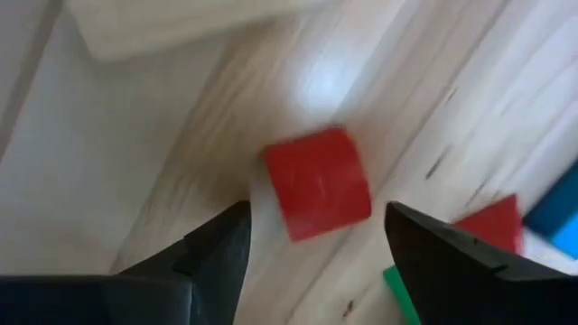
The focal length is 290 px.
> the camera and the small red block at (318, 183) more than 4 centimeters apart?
Yes.
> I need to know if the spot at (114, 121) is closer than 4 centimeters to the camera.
No.
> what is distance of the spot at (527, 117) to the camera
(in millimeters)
It's 124 millimeters away.
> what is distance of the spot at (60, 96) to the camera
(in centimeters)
9.2 centimeters or so.
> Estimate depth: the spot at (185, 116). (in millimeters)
100 millimeters or so.
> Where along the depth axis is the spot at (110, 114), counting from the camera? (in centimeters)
It's 9.6 centimeters away.
